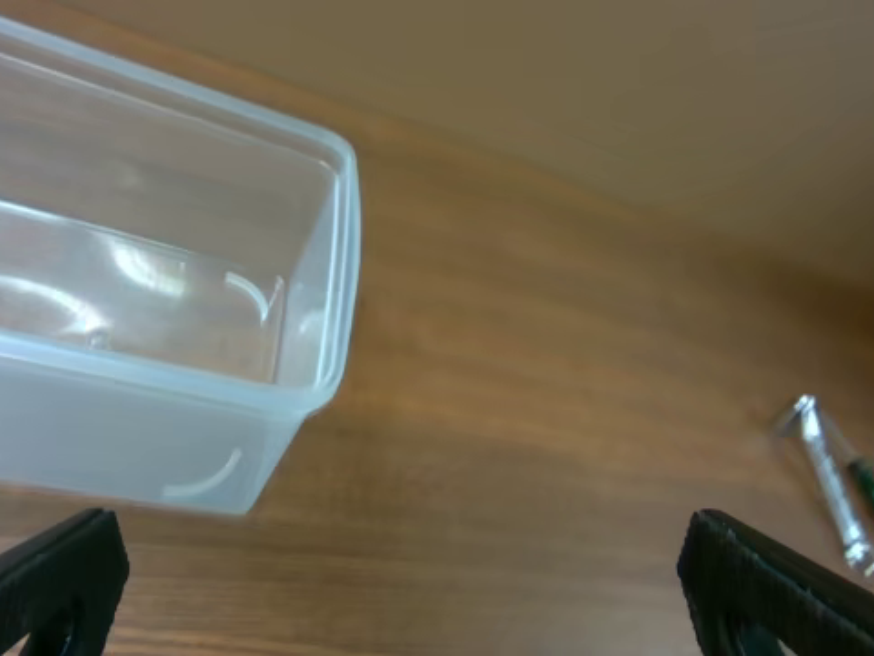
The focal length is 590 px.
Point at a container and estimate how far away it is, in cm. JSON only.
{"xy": [91, 219], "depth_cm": 33.6}
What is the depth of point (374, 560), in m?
0.261
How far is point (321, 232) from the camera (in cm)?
30.3
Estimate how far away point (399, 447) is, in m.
0.310
